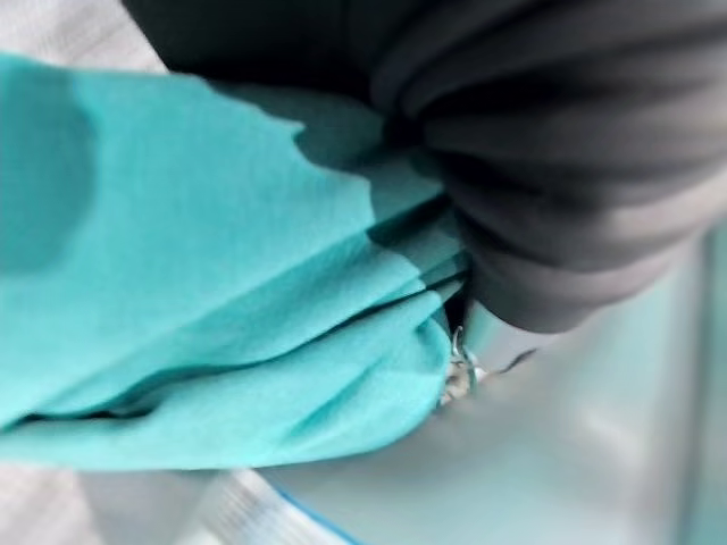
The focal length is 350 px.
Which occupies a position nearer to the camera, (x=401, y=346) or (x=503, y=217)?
(x=503, y=217)

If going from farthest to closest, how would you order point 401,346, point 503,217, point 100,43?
1. point 100,43
2. point 401,346
3. point 503,217

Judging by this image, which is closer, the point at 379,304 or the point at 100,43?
the point at 379,304

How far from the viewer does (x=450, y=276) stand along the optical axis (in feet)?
0.25

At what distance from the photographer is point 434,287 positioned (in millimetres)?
78

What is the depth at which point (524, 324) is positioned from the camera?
7.4 cm

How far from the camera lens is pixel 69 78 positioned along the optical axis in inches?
2.77

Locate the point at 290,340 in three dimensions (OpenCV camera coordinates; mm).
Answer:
(-16, 10, 72)

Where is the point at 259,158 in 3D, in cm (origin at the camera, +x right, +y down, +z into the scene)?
(-2.1, -2.5, 6.7)

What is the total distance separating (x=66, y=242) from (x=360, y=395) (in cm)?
7.2

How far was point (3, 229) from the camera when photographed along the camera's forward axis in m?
0.07

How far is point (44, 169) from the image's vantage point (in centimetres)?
7.4

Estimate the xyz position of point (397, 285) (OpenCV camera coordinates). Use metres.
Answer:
(0.005, -0.002, 0.072)

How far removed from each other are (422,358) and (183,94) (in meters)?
0.07

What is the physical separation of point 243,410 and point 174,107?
0.06 meters

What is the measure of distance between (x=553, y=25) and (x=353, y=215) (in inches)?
1.51

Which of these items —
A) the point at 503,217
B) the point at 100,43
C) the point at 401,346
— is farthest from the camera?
the point at 100,43

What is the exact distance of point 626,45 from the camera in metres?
0.04

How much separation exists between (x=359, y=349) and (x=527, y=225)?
0.131 feet

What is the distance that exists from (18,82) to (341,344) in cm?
8.4

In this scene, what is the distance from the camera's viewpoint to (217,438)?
0.08 metres

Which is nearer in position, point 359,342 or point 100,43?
point 359,342

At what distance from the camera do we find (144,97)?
2.74 inches
